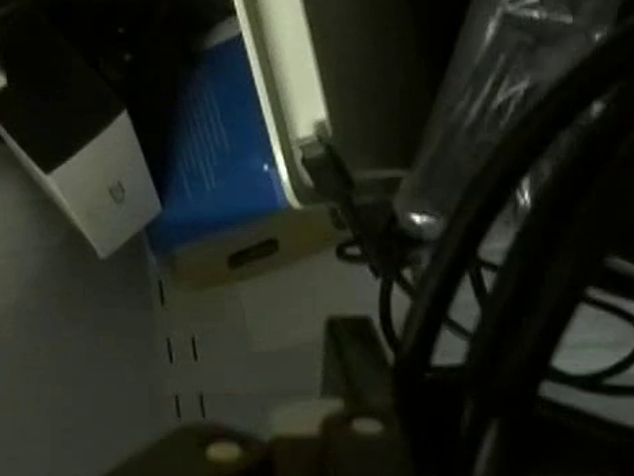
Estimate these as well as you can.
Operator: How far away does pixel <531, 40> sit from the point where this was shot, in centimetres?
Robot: About 30 cm
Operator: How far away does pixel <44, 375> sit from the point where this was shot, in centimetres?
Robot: About 57 cm
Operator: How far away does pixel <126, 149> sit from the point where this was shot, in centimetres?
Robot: About 45 cm
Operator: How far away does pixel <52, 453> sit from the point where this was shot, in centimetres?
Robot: About 57 cm
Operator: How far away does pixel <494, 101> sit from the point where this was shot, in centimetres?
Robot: About 31 cm
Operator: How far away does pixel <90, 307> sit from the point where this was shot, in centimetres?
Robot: About 62 cm
